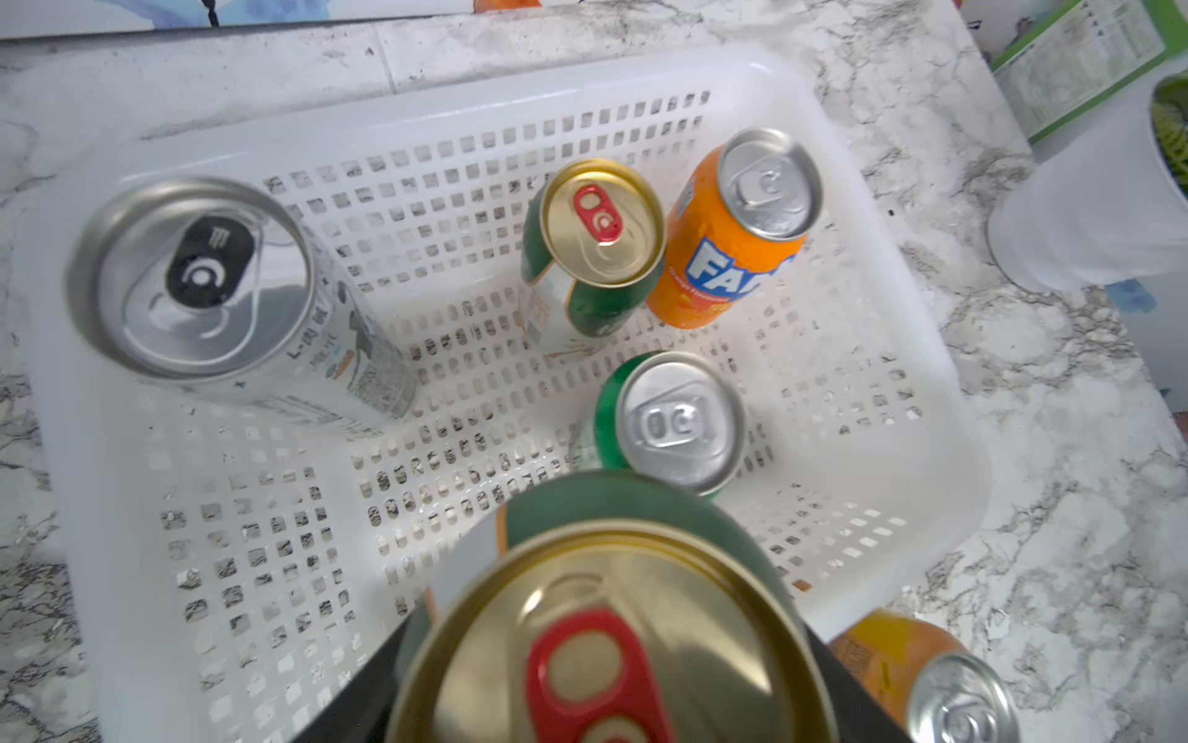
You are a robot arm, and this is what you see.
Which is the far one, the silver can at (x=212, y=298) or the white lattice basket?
the white lattice basket
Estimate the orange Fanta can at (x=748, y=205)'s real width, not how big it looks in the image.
2.3 inches
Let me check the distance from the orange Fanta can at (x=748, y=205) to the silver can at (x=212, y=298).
7.5 inches
